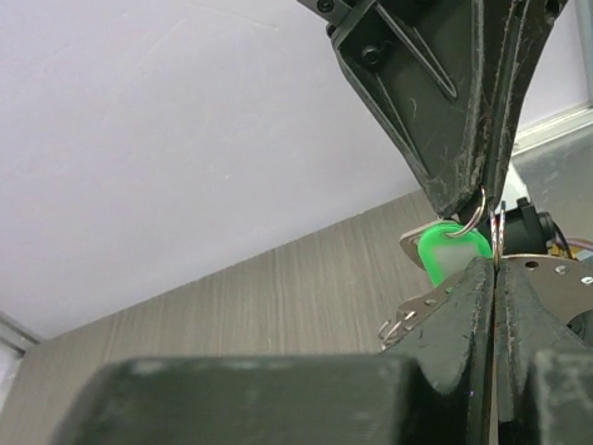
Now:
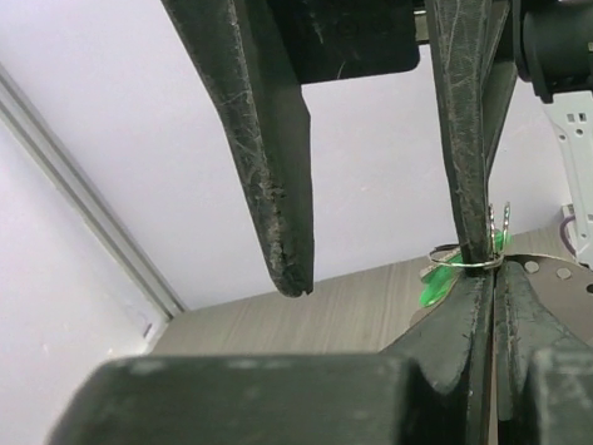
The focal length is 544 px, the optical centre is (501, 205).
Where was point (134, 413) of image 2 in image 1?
on the gripper
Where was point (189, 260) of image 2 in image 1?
[31, 286]
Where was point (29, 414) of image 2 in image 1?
out of view
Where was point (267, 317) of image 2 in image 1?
[145, 330]
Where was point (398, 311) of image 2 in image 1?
[291, 298]
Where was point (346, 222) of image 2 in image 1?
[214, 214]
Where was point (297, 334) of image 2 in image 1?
[184, 342]
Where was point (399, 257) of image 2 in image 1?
[280, 240]
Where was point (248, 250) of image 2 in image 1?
[104, 262]
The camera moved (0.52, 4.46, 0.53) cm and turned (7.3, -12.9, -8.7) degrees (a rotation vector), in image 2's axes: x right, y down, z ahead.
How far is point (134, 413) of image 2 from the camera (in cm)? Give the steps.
Same point in image 1: it moves with the camera, so can't triangulate
Depth ≈ 3.2 cm
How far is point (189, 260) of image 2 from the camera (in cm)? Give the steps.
Same point in image 1: (31, 286)
Lens distortion: too large to triangulate
Depth ≈ 92.9 cm
